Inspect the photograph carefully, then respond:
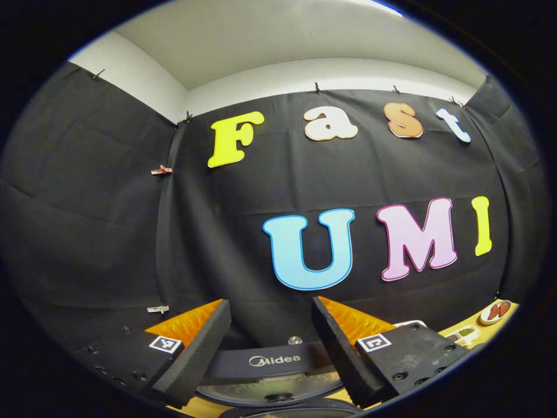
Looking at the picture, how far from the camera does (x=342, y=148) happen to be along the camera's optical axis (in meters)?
0.684

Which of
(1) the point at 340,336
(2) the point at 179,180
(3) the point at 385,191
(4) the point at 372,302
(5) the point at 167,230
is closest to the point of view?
(1) the point at 340,336

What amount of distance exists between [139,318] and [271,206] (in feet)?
2.438

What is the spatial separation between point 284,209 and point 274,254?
188mm

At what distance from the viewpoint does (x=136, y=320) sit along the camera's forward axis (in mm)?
418

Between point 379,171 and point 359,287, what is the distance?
47.6 cm

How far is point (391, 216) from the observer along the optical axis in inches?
22.59

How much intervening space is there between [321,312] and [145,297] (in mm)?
755

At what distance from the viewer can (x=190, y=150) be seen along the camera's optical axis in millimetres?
865

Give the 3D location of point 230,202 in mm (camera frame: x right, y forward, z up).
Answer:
(-192, 728, 31)

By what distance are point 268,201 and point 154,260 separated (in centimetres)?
56.8

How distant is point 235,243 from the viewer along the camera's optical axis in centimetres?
66.9

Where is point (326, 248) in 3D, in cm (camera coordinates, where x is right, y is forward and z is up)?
(16.2, 59.5, -14.8)

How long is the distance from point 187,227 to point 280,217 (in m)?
0.400

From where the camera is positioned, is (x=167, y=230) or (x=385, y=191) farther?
(x=167, y=230)

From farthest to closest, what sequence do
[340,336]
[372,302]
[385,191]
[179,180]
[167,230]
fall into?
1. [179,180]
2. [167,230]
3. [385,191]
4. [372,302]
5. [340,336]

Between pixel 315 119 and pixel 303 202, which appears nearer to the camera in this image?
pixel 303 202

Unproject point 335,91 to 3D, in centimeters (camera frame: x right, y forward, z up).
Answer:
(30.7, 75.5, 69.8)

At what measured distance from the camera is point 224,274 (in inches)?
24.57

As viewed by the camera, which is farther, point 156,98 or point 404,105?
point 156,98

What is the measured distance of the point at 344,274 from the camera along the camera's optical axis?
549 millimetres

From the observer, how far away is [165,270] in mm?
638

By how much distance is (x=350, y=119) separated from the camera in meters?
0.711
